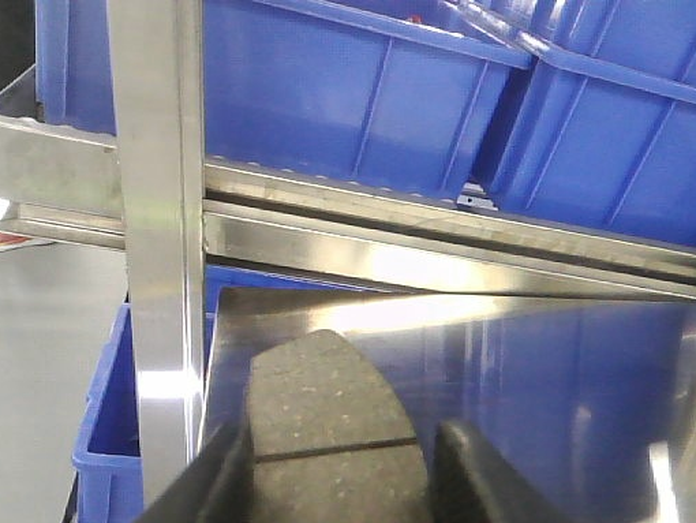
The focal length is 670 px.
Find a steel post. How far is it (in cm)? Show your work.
Pixel: (157, 205)
Endpoints: (126, 254), (203, 252)
Apparent size = √((203 - 126)² + (254 - 252)²) = 77 px
Real size ≈ 6.4 cm
Distance = focal length · real size / apparent size = 670 · 6.4 / 77 = 55.7 cm
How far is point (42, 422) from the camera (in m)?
1.57
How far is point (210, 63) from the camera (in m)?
0.64
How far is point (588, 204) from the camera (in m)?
0.73
